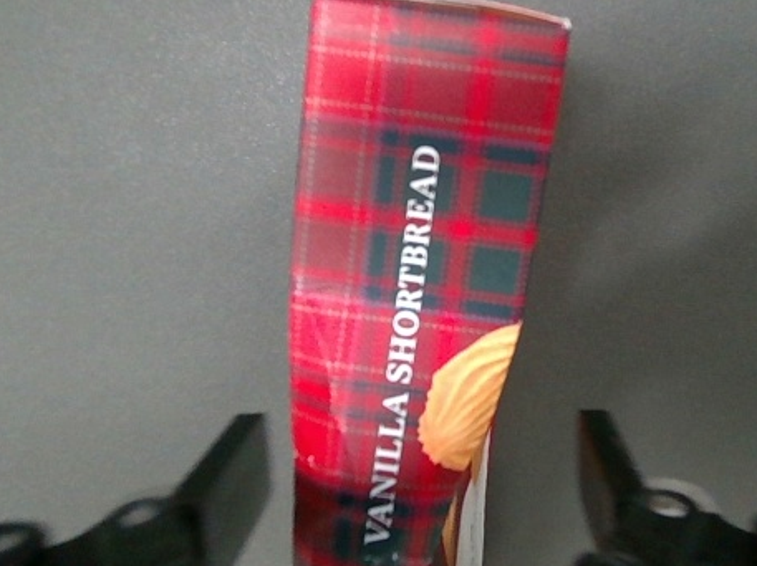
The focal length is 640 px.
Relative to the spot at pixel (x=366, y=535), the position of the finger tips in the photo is higher.
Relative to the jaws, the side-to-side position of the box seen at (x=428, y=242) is 0.006 metres to the right.
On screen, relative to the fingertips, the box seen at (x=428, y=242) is higher.
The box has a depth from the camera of 0.104 metres.
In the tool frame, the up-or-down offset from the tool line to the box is 0.058 metres up.
